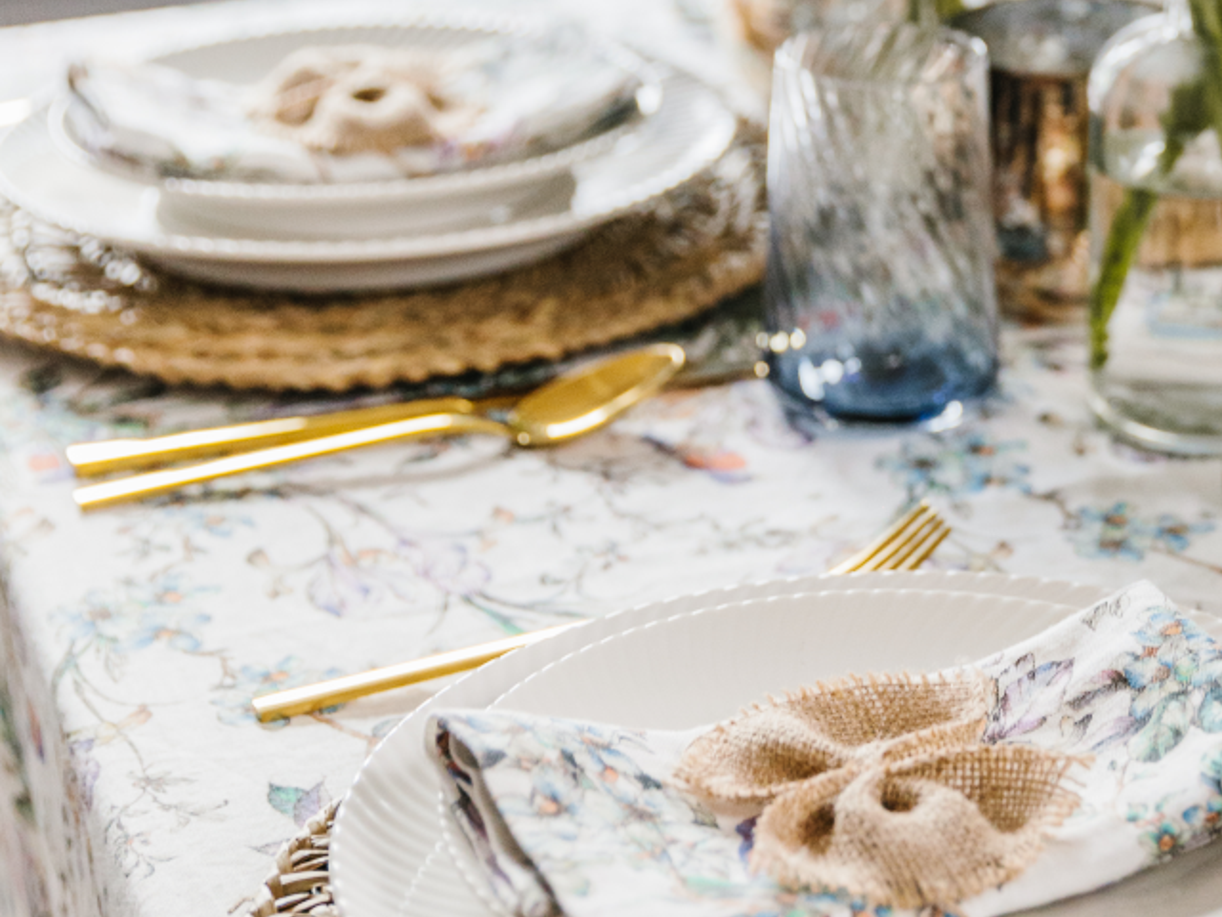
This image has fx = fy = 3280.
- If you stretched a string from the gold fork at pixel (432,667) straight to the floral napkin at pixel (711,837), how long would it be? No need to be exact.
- 21cm.
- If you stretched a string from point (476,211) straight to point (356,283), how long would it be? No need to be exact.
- 5cm.
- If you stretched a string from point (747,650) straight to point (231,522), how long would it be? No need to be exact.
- 27cm.
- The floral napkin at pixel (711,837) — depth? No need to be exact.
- 78cm.
